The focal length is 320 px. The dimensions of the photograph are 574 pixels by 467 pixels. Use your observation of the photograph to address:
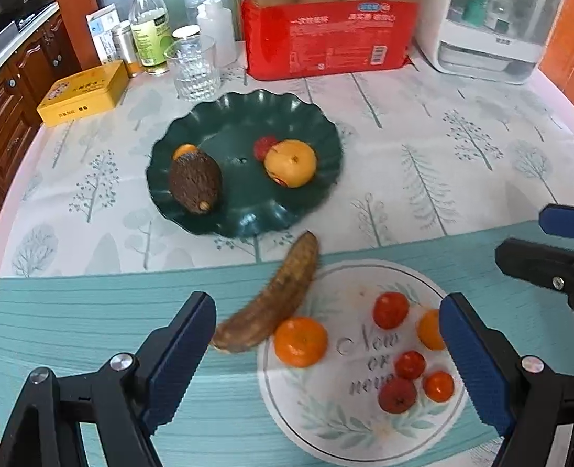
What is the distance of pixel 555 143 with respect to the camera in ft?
1.31

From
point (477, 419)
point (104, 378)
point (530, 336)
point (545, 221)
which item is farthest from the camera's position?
point (530, 336)

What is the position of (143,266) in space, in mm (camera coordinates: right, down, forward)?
(-161, 38, 333)

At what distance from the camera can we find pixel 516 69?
0.46 metres

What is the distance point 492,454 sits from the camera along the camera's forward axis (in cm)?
20.6

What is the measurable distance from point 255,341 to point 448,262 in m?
0.21

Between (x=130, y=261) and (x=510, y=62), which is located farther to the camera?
(x=510, y=62)

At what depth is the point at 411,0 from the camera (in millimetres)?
368

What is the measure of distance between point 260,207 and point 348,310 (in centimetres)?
14.7

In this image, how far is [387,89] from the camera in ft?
1.55

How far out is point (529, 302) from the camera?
280 millimetres

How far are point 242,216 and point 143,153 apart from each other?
0.656 ft

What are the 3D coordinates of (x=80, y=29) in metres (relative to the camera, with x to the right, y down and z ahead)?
(-0.462, -0.418, 0.482)

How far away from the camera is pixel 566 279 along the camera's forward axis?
9.0 cm

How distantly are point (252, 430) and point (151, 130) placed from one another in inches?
16.74

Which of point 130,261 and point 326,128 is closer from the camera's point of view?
point 130,261

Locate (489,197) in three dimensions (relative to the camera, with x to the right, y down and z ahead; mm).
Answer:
(259, -43, 353)

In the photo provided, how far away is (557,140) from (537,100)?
0.12 metres

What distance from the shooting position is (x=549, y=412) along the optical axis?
4.7 centimetres

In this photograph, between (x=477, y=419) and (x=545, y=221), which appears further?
(x=477, y=419)

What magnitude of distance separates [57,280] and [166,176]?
0.20 meters

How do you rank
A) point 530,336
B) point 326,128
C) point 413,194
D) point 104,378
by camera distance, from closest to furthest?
1. point 104,378
2. point 530,336
3. point 413,194
4. point 326,128

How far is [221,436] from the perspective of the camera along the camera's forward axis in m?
0.24
